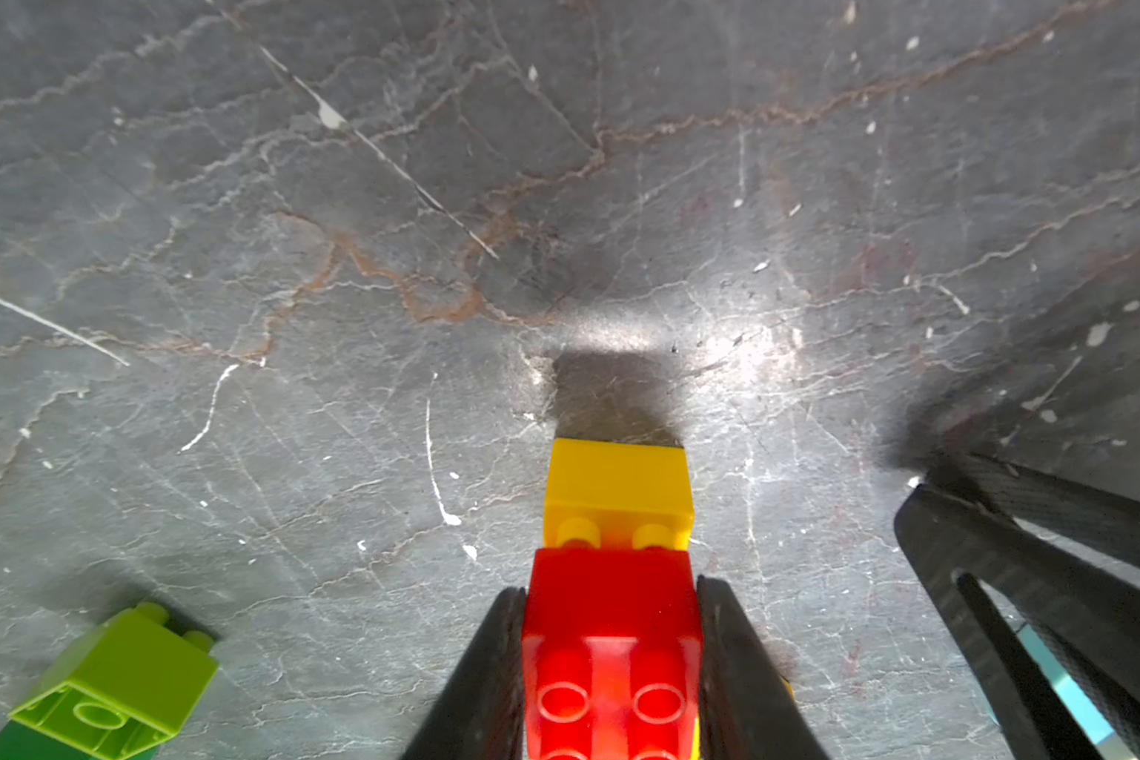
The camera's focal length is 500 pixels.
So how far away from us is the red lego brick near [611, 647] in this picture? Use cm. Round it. Approx. 8 centimetres
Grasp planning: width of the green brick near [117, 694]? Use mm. Approx. 37 millimetres
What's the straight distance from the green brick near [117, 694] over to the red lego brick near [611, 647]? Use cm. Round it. Approx. 15 centimetres
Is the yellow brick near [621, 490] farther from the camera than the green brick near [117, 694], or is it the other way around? The green brick
